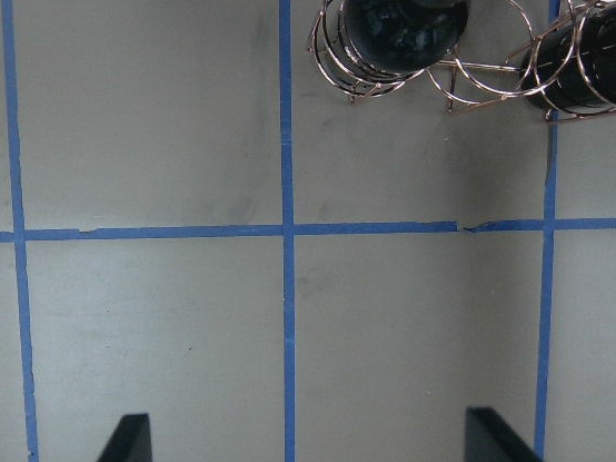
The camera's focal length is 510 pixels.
I want to know the distance between the gripper fingertips and the bottle at x=405, y=11.
(A) 8.4 in (B) 4.4 in (C) 30.9 in (D) 16.1 in
(A)
